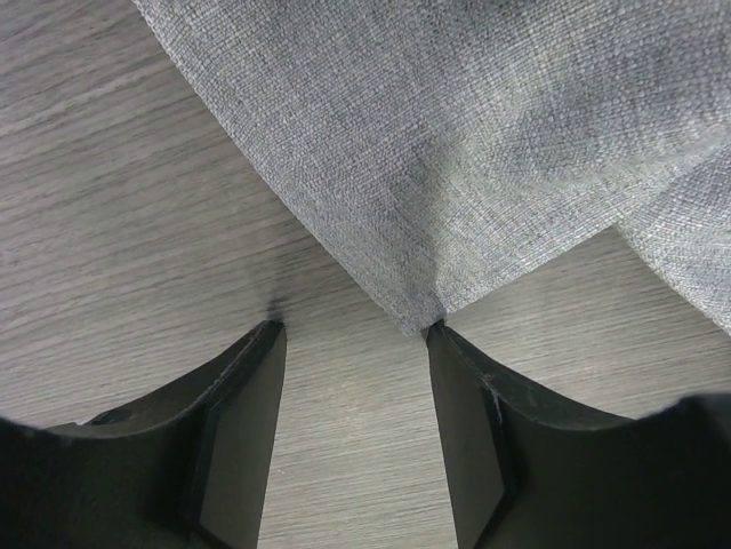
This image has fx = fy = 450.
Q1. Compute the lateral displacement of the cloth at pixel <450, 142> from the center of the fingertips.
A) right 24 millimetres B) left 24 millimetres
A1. A)

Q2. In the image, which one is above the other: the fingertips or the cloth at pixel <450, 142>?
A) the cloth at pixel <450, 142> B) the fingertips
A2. A)

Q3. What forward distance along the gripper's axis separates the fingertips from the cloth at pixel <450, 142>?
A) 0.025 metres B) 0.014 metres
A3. B)

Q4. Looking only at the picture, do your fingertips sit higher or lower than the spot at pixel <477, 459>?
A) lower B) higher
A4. B)

